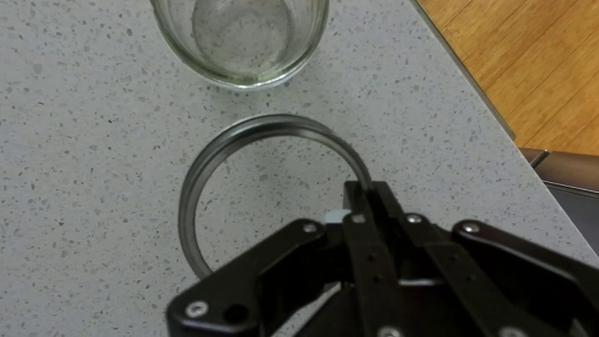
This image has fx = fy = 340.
closer one? point (525,143) / point (37,59)
(A) point (525,143) (B) point (37,59)
=> B
closer one? point (548,253) / point (190,117)
(A) point (548,253) (B) point (190,117)
=> A
closer one? point (331,308) / point (273,152)
(A) point (273,152) (B) point (331,308)
=> B
So how far away from us is point (18,138) in this picture?
(A) 0.208 m (B) 0.056 m (C) 0.087 m (D) 0.135 m
=> A
If I drew a straight line from point (331,308) to point (37,59), how long would it be?
(A) 0.226 m (B) 0.493 m (C) 0.103 m
=> A
